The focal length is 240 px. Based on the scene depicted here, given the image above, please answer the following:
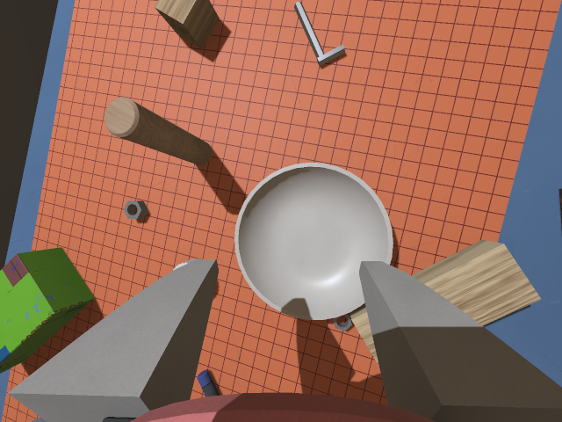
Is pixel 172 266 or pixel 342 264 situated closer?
pixel 342 264

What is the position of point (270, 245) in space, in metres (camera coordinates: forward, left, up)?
(0.197, 0.009, -0.028)

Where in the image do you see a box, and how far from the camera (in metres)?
[37, 301], 0.201 metres

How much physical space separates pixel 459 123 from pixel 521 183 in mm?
59

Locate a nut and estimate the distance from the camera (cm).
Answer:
[342, 325], 18.8 cm

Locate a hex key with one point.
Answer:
[313,38]

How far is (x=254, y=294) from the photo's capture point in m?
0.205

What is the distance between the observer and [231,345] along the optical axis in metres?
0.209

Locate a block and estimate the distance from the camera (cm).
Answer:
(470, 286), 15.6 cm

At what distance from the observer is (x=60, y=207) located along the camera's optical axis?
24.1cm

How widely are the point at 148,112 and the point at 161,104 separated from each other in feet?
0.324

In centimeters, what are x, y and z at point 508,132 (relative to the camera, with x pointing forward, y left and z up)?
(17.0, -16.1, 5.5)

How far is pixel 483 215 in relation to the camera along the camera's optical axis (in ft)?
0.570

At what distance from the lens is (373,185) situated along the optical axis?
7.36 inches

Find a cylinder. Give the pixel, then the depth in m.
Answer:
(154, 132), 0.141 m

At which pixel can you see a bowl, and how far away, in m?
(311,239), 0.192 m

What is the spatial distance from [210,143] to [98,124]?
11.8cm

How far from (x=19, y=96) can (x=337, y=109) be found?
51.7 cm

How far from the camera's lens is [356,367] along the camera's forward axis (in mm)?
190

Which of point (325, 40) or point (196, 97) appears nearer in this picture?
point (325, 40)

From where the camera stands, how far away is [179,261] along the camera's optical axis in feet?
0.713

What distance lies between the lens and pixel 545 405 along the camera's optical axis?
0.051m
